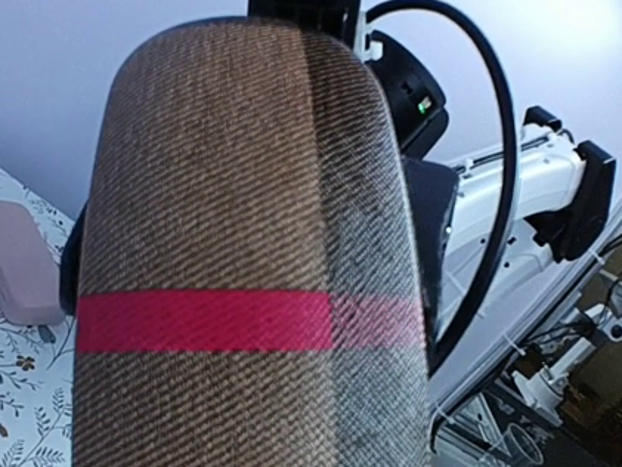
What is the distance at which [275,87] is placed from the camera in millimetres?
90

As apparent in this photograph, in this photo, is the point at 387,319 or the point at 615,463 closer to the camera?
the point at 387,319

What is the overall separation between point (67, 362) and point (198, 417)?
41.3cm

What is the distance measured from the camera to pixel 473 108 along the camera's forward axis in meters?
0.627

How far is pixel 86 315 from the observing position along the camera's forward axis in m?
0.076

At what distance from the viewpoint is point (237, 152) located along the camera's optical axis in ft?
0.270

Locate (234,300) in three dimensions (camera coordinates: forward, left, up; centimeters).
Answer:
(7.3, 1.1, -1.0)

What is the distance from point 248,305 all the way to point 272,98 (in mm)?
38

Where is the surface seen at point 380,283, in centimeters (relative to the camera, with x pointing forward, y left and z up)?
(8.2, -1.1, -0.8)

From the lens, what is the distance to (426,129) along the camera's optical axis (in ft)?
0.865

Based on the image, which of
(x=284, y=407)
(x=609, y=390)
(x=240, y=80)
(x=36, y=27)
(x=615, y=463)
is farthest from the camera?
(x=609, y=390)

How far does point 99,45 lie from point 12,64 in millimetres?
137

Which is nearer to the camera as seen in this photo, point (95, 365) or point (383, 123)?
point (95, 365)

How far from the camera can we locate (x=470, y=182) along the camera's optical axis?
0.336m

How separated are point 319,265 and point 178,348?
25 millimetres

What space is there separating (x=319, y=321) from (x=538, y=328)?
0.741 m

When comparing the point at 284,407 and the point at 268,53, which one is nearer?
the point at 284,407

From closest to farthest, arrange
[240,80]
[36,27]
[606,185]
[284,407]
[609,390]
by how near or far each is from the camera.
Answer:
[284,407] < [240,80] < [606,185] < [36,27] < [609,390]

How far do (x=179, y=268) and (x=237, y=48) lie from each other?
4.6cm

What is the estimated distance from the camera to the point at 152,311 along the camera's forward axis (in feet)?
0.236

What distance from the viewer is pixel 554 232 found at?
1.367 feet

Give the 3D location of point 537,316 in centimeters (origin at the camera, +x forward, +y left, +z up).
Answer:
(70.5, -34.3, -12.3)

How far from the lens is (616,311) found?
0.789 m
